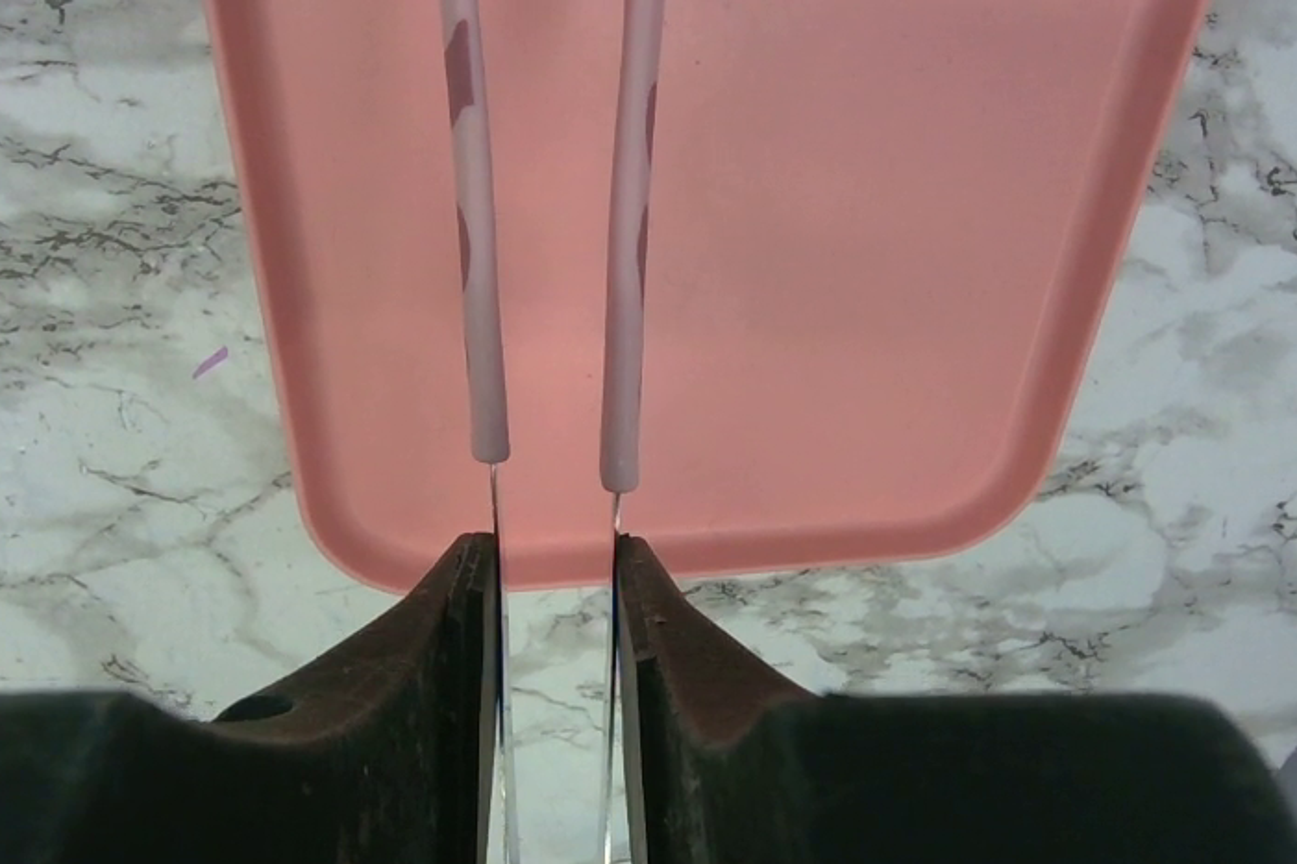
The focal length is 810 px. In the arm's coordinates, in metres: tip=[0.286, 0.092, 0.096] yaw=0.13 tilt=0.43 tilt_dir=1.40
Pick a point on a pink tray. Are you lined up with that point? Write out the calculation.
Pink tray: pixel (907, 143)
Spot straight below the gripper: (530, 388)
Error right in the image ≈ 0.098 m
Error up in the image ≈ 0.061 m
Image right, in the arm's axes = (cos(yaw), sin(yaw)) = (cos(0.13), sin(0.13)) = (0.992, 0.130)
Image up, in the arm's axes = (-sin(yaw), cos(yaw)) = (-0.130, 0.992)
Move = error right × image right + error up × image up = 0.098 × (0.992, 0.130) + 0.061 × (-0.130, 0.992) = (0.089, 0.073) m
New position = tip + move = (0.286, 0.092) + (0.089, 0.073) = (0.375, 0.165) m
Distance to move = √(0.089² + 0.073²) = 0.115 m
Lined up (within 0.02 m)? 0.115 ≥ 0.02, so no
